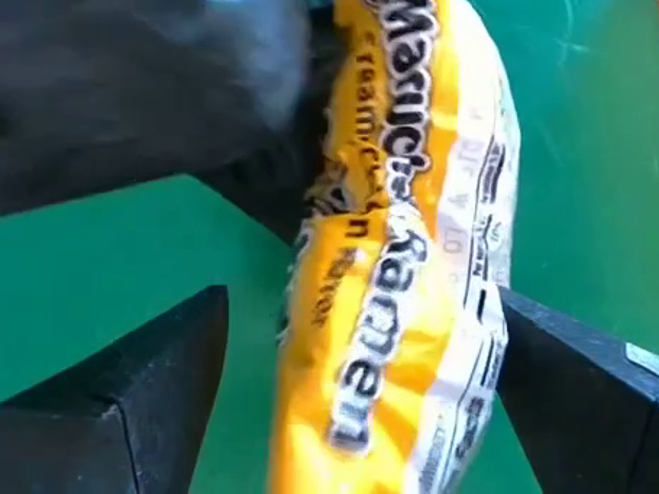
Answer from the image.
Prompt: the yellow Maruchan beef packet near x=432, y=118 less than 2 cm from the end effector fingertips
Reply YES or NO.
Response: NO

